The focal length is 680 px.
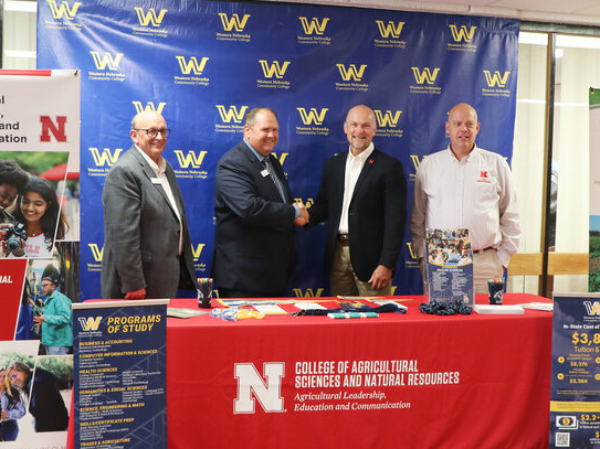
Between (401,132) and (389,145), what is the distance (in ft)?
0.44

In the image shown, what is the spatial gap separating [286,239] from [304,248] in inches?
27.3

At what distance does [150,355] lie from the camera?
2923mm

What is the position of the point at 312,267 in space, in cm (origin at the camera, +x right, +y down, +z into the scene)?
(9, 33, 517)

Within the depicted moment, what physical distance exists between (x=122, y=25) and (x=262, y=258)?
194cm

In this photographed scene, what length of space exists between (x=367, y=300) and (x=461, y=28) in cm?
253

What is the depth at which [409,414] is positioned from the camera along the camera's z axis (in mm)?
3386

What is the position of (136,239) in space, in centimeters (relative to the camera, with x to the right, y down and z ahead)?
(-90, 9, 376)

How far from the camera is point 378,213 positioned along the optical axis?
4.59 m

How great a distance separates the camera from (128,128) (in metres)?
4.83

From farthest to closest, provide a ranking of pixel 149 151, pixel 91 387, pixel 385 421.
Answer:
pixel 149 151 → pixel 385 421 → pixel 91 387

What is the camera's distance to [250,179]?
4356 mm

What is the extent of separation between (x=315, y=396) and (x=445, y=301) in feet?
2.89

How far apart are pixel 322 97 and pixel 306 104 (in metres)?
0.13

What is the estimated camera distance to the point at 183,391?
10.4 ft

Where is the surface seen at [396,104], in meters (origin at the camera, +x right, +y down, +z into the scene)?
(0.74, -0.92, 5.20)

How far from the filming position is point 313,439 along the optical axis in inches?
130

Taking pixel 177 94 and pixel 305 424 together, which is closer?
pixel 305 424

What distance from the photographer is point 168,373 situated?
3147 millimetres

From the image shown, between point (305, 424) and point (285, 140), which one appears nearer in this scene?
point (305, 424)

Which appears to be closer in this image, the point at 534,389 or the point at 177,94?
the point at 534,389

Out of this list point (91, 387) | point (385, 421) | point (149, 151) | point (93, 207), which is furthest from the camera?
point (93, 207)

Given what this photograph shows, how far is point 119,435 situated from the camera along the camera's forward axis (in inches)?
113
